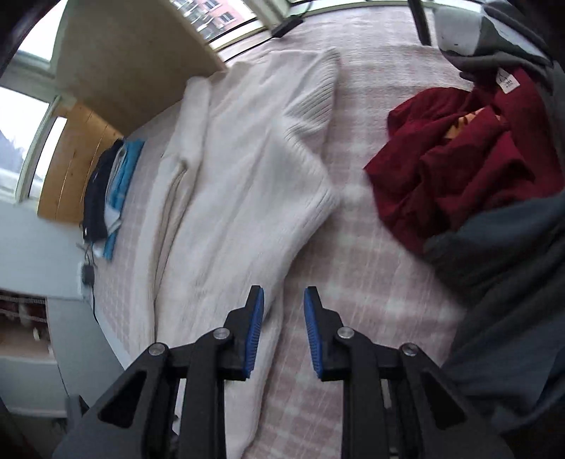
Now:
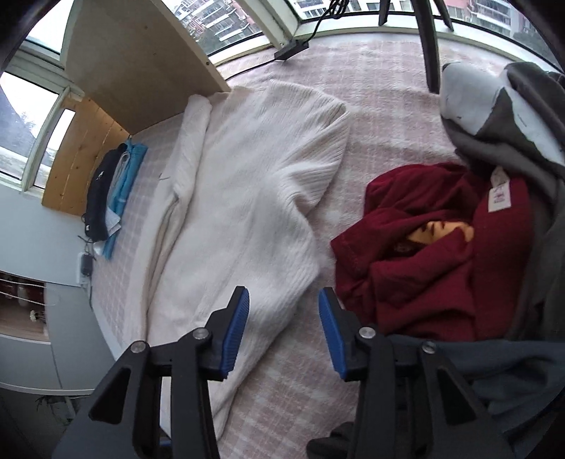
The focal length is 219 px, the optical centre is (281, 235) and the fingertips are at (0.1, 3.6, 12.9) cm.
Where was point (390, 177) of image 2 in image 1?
[408, 100]
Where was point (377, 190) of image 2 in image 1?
[400, 111]
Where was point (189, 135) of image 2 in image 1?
[192, 109]
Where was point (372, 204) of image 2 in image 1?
[398, 124]
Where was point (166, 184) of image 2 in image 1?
[170, 159]
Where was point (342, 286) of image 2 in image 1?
[385, 209]
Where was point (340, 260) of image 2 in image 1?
[378, 181]
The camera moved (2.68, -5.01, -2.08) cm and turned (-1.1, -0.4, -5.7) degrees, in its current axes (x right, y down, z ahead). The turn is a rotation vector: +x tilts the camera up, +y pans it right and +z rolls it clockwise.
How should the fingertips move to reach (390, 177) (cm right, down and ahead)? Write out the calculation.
Same point in image 1: (408, 100)
Lens distortion: too large to triangulate
Depth ≈ 13.6 cm
Right of the camera ≈ 7.7 cm
Down from the camera ≈ -4.0 cm
From the fingertips = (right, down, depth) - fingertips = (7.7, -4.0, 13.6) - (0.1, 3.6, 12.9) = (7.6, -7.6, 0.7) cm
Is that point where the fingertips would close? no
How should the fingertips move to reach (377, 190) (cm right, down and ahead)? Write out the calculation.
Same point in image 1: (400, 111)
Lens distortion: too large to triangulate
Depth ≈ 13.8 cm
Right of the camera ≈ 6.7 cm
Down from the camera ≈ -3.1 cm
From the fingertips = (right, down, depth) - fingertips = (6.7, -3.1, 13.8) - (0.1, 3.6, 12.9) = (6.6, -6.7, 0.9) cm
Is that point where the fingertips would close? no
